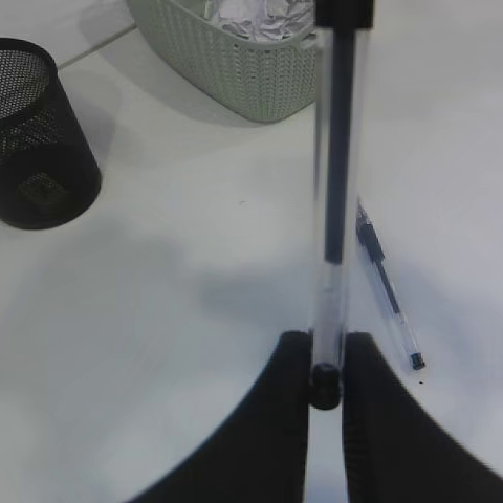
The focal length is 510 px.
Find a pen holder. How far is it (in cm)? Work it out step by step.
Location: (40, 173)
Opposite edges: (41, 48), (41, 227)
Apparent size = 227 - 48 = 179 px
True size ~ 12.3 cm
Depth = focal length * true size / apparent size = 510 * 12.3 / 179 = 35.0 cm
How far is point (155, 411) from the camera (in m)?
0.311
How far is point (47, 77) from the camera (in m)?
0.330
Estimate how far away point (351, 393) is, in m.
0.091
